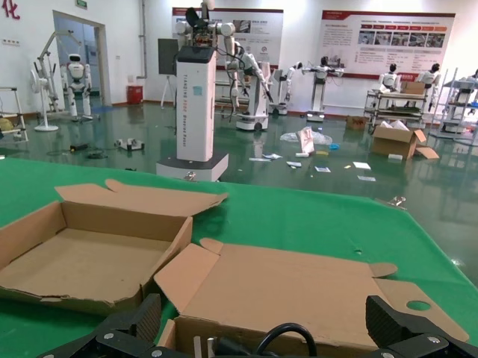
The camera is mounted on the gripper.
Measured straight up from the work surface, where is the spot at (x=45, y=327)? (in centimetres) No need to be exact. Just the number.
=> 0
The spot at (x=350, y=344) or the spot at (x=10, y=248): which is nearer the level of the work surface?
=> spot at (x=10, y=248)
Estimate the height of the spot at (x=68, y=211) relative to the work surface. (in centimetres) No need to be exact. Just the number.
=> 3
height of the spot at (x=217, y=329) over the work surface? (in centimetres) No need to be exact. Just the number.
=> 5
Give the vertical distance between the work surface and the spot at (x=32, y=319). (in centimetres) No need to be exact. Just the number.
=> 0
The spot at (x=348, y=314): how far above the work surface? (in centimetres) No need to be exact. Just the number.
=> 3
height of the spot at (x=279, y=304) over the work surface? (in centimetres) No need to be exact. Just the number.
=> 4
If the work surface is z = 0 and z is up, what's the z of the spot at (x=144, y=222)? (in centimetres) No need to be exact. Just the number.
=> 3
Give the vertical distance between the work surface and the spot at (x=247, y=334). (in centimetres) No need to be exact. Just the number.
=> 5
